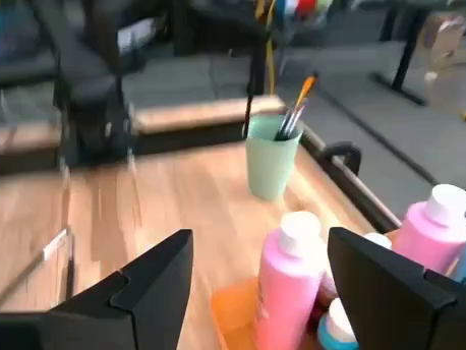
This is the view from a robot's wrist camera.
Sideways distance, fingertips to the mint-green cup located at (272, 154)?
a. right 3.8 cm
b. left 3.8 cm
a.
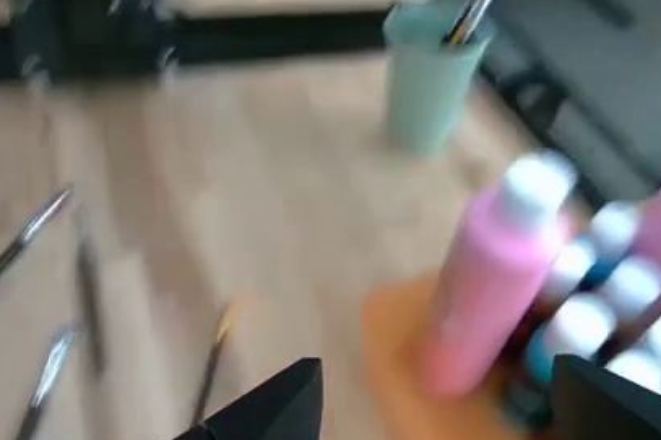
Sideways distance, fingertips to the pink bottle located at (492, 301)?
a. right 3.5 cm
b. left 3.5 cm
a.
